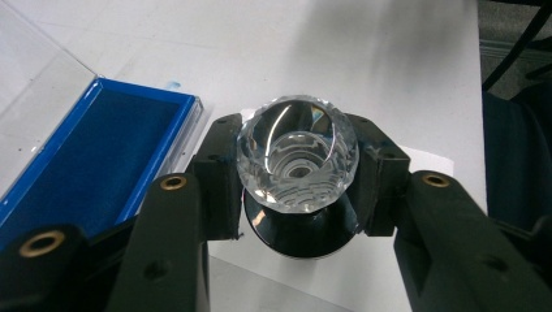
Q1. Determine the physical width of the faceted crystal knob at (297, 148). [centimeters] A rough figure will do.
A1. 4 centimeters

